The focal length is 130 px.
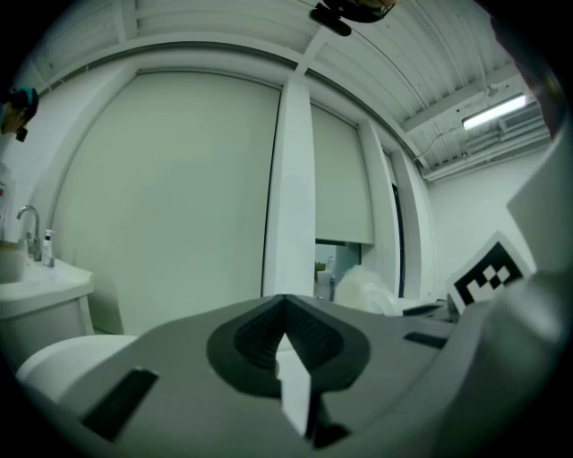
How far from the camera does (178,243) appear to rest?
543 mm

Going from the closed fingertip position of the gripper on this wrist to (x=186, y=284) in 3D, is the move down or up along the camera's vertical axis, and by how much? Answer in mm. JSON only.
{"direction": "down", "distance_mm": 209}

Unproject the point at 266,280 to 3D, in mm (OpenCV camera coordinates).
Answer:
(-101, 268, 685)

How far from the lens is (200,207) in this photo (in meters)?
0.611

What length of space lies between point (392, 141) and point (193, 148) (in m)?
2.390

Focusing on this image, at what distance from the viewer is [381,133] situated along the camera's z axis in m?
1.355

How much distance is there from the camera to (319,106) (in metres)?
1.091

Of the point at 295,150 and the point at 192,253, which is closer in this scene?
the point at 192,253

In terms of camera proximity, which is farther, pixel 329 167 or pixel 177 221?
pixel 329 167

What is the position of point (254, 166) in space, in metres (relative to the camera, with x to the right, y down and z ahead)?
(-0.187, -0.384, 0.765)

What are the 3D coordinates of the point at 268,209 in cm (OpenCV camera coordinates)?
(-9.9, -11.5, 75.5)

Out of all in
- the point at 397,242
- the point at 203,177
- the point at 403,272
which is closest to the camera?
the point at 203,177

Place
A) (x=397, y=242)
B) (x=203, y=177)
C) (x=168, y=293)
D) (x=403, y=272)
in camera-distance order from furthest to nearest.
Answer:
1. (x=403, y=272)
2. (x=397, y=242)
3. (x=203, y=177)
4. (x=168, y=293)

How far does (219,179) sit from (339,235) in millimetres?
870

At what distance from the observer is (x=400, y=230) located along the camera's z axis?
1.474 metres

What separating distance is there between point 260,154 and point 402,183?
197.5cm

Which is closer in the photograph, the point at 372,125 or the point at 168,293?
the point at 168,293

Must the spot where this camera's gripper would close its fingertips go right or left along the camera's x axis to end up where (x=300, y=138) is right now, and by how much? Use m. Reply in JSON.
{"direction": "right", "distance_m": 0.088}

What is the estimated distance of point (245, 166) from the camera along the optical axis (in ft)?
2.428

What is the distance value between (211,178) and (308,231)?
1.918ft

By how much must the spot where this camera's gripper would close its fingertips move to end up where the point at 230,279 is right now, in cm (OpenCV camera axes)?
(-28.6, 19.8, 52.3)

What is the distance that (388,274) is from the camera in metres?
1.003

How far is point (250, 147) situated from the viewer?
30.23 inches

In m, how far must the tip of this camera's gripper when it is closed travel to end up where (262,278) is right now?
0.647

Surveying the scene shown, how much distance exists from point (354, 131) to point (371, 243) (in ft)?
4.500

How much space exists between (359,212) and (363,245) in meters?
0.372

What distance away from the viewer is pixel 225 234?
0.653m
